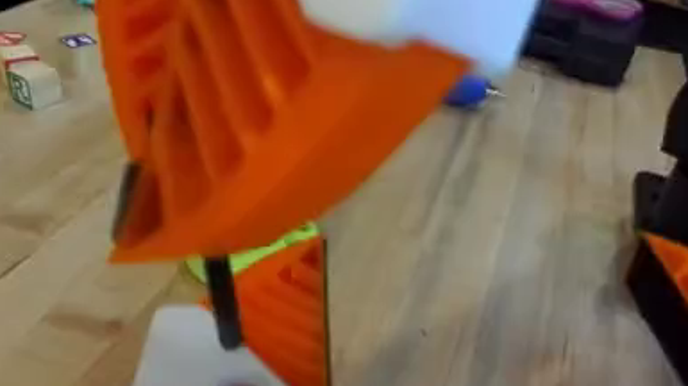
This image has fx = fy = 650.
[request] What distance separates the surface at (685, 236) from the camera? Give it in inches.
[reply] about 18.7 inches
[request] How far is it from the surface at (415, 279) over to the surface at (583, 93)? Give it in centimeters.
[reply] about 41.3 centimeters
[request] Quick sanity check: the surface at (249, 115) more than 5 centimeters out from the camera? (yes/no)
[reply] yes
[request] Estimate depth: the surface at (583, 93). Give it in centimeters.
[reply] about 74.2 centimeters
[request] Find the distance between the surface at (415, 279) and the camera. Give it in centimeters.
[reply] about 43.7 centimeters
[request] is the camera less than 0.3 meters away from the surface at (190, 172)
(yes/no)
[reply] yes
